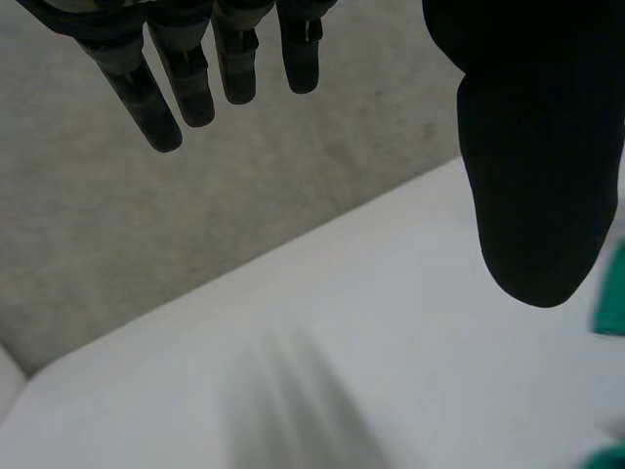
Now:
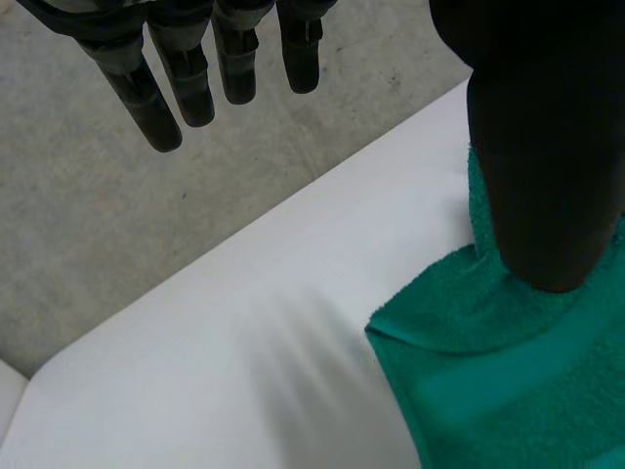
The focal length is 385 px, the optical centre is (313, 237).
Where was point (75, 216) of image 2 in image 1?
[105, 220]
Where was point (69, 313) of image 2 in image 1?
[82, 316]
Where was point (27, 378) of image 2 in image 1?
[28, 377]
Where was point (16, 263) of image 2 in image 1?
[41, 259]
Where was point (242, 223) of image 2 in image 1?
[264, 249]
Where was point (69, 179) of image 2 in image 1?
[107, 184]
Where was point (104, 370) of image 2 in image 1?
[106, 377]
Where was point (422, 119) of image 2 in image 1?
[453, 168]
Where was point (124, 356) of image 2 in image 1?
[128, 364]
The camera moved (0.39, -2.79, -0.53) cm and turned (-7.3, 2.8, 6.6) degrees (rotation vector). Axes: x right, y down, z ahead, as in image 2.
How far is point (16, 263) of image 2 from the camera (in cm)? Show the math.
Same point in image 1: (41, 259)
Lens distortion: small
Corrected for the turn = (41, 259) rotated by (7.3, -2.8, -6.6) degrees = (15, 243)
Disparity in y = 243 − 263 = -20 px
Pixels from centre = 243 − 237 = 6 px
Depth = (focal length × move down − pixels from centre × move ahead) / disparity = (385 × (-2.79) − 6 × (-0.53)) / (-20) = (-1074.15 − (-3.18)) / (-20) = -1070.97 / (-20) = 53.5 cm
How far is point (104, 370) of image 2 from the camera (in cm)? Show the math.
Same point in image 1: (106, 377)
Lens distortion: small
Corrected for the turn = (106, 377) rotated by (7.3, -2.8, -6.6) degrees = (105, 350)
Disparity in y = 350 − 370 = -20 px
Pixels from centre = 350 − 237 = 113 px
Depth = (focal length × move down − pixels from centre × move ahead) / disparity = (385 × (-2.79) − 113 × (-0.53)) / (-20) = (-1074.15 − (-59.89)) / (-20) = -1014.26 / (-20) = 50.7 cm
